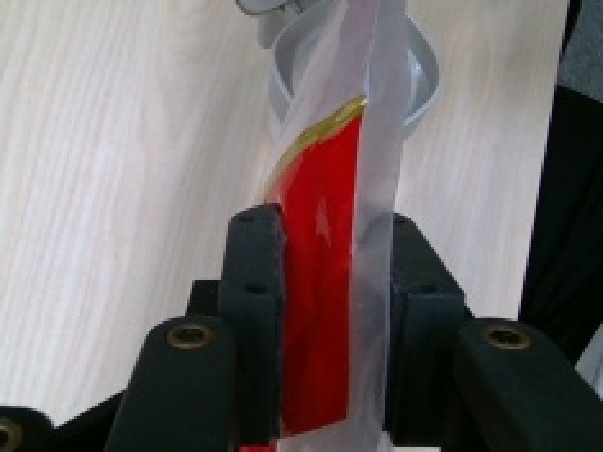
Work out how far the pouch at (329, 265) is from the camera's viewpoint.
A) 4.8cm B) 9.3cm C) 17.7cm
Answer:
B
How far does the camera sit from pixel (570, 286)?
A) 9.9cm B) 43.8cm C) 20.8cm
Answer:
B
From where this photo was taken, how far away is pixel (34, 62)?
A) 8.3cm B) 17.7cm C) 3.9cm D) 37.6cm
Answer:
D
